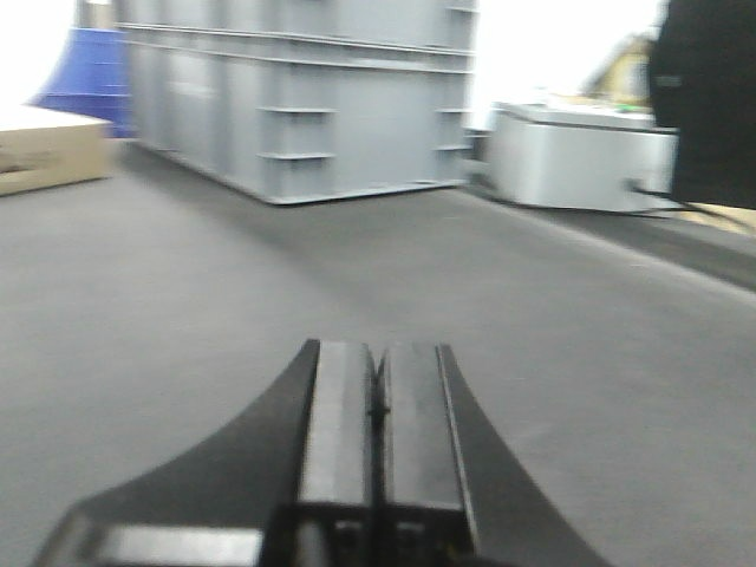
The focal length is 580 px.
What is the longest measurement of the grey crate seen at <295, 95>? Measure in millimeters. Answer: Probably 624 mm.
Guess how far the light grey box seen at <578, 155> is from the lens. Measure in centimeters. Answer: Approximately 91.0 cm.
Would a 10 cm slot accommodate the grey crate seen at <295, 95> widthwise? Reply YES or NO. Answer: NO
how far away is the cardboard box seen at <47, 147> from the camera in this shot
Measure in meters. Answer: Looks like 0.824 m.
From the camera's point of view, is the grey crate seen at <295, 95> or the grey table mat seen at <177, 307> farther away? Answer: The grey crate is farther.
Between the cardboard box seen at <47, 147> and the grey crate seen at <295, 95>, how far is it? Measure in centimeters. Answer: Close to 35.7 cm.
